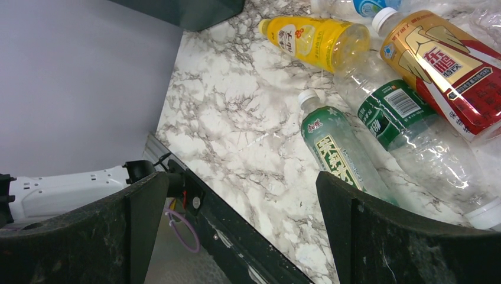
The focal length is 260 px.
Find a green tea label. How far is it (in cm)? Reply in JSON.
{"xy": [393, 109], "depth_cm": 27.1}
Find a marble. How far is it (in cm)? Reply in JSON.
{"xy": [228, 124], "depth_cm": 56.9}
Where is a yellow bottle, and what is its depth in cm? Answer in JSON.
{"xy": [321, 41], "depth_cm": 33.7}
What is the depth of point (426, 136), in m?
0.255
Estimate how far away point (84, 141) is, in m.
0.751
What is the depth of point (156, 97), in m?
0.839
